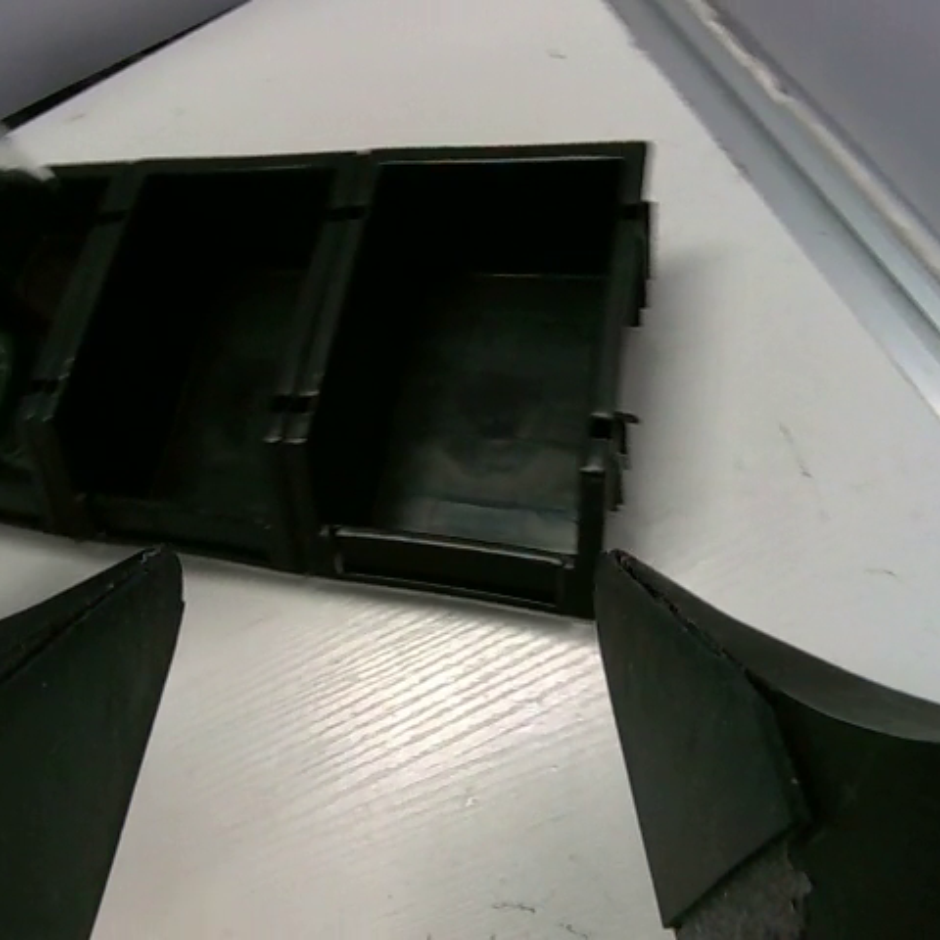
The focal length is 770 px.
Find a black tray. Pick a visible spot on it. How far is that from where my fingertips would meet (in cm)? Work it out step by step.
Where the fingertips would meet: at (387, 567), depth ≈ 14.9 cm
Black tray: at (326, 363), depth ≈ 29.7 cm
Ahead = object depth − fingertip depth = 29.7 − 14.9 = 14.8 cm
Right of the fingertips ≈ -3.0 cm
Down from the fingertips ≈ -6.2 cm
Distance = √(ahead² + right² + down²) = √(14.8² + (-3.0)² + (-6.2)²) = 16.3 cm
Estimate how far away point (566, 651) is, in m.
0.310
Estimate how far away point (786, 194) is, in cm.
37.0
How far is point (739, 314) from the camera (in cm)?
34.2
